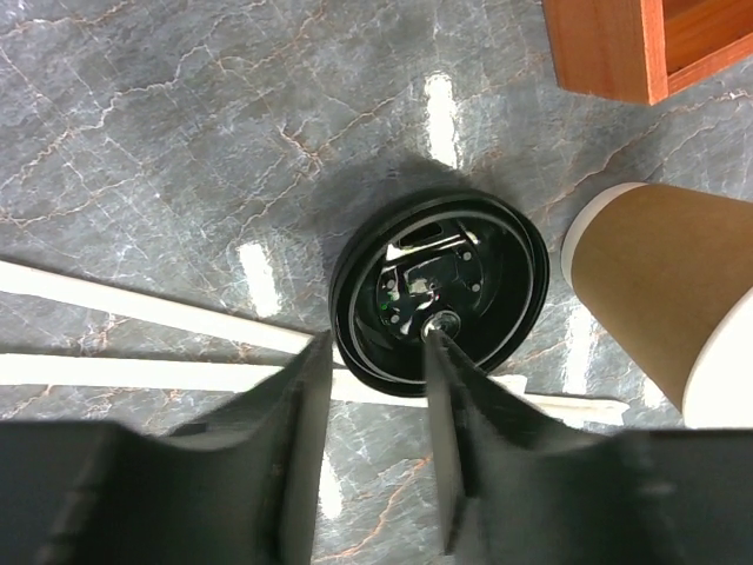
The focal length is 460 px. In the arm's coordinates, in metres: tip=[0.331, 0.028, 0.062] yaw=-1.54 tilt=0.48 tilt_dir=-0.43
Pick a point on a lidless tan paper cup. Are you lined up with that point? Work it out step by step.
Lidless tan paper cup: pixel (657, 256)
Where the gripper would land: (360, 297)
Error right in the picture ≈ 0.103 m
Error up in the picture ≈ 0.018 m
Picture right, in the arm's axes = (cos(yaw), sin(yaw)) = (cos(-1.54), sin(-1.54)) = (0.031, -1.000)
Picture up, in the arm's axes = (-sin(yaw), cos(yaw)) = (1.000, 0.031)
Move = error right × picture right + error up × picture up = 0.103 × (0.031, -1.000) + 0.018 × (1.000, 0.031) = (0.021, -0.102) m
Target = tip + move = (0.331, 0.028) + (0.021, -0.102) = (0.352, -0.074) m
Distance to move = √(0.021² + (-0.102)²) = 0.104 m
Lined up (within 0.02 m)? 0.104 ≥ 0.02, so no
